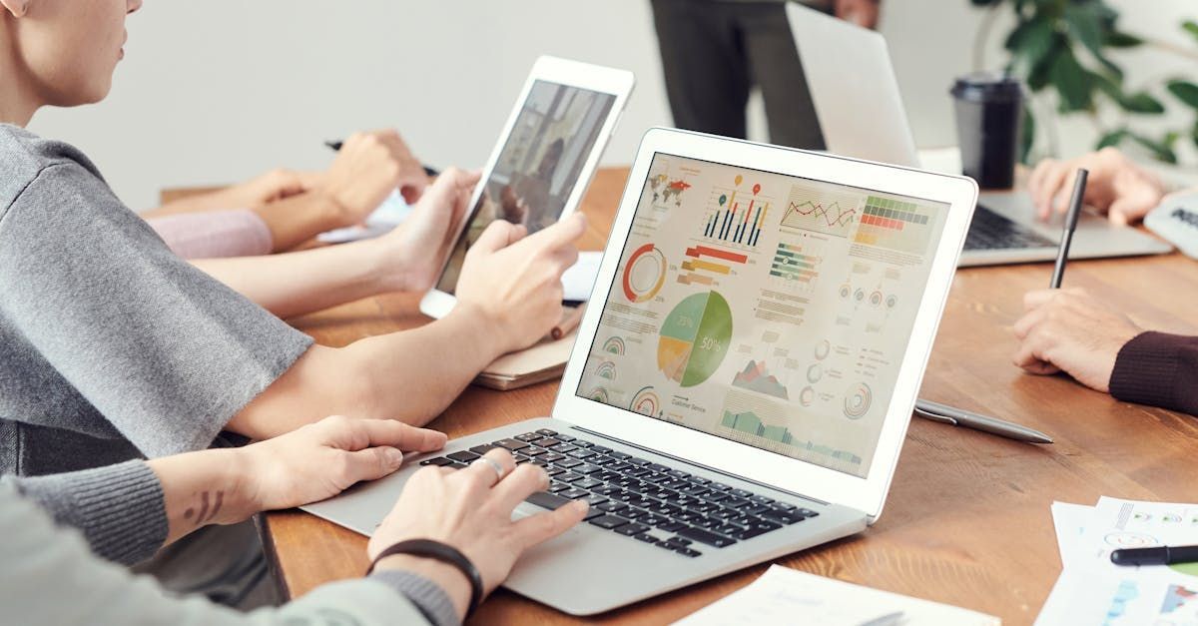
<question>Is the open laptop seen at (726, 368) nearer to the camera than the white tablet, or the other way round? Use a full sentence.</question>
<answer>Between the white tablet and the open laptop seen at (726, 368), the one closer to the camera is the open laptop.</answer>
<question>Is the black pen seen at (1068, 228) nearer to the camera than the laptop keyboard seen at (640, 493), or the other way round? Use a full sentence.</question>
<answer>Between the laptop keyboard seen at (640, 493) and the black pen seen at (1068, 228), the one closer to the camera is the laptop keyboard.</answer>
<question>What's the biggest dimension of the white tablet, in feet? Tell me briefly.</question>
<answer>Along its longest axis, the white tablet measures 0.8 feet.</answer>
